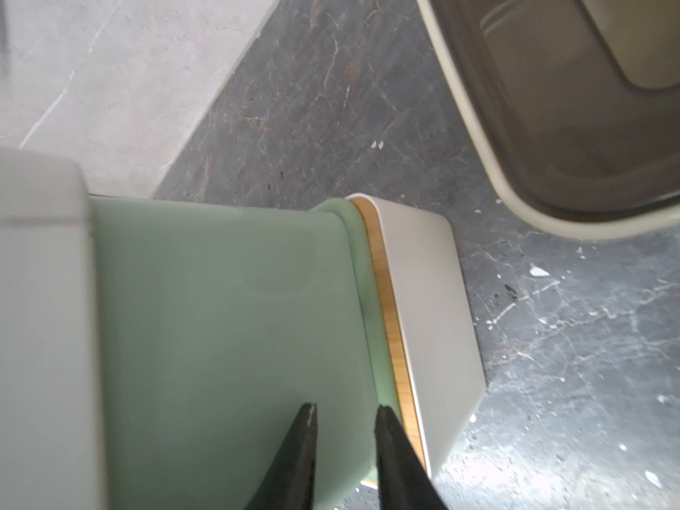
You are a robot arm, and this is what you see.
> Find which of pixel (439, 220) and pixel (202, 326) lies farther from the camera.
(1) pixel (439, 220)
(2) pixel (202, 326)
(1)
> Range to pixel (473, 265)?
(1) 30 cm
(2) 12 cm
(3) 19 cm
(3)
> Estimate depth: pixel (446, 313).
(1) 10 cm
(2) 27 cm
(3) 16 cm
(3)
> depth from camera for pixel (336, 124)
(1) 17 cm
(2) 27 cm
(2)
> If I'm looking through this camera, how far away is pixel (649, 217)?
(1) 9 cm
(2) 4 cm
(3) 19 cm
(4) 2 cm
(1)
